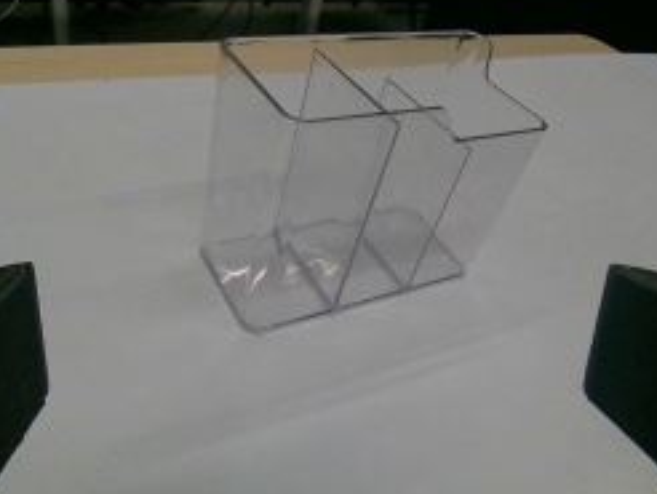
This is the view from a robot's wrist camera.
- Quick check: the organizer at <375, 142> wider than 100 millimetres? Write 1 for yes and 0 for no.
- 1
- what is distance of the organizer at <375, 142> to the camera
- 0.195 metres
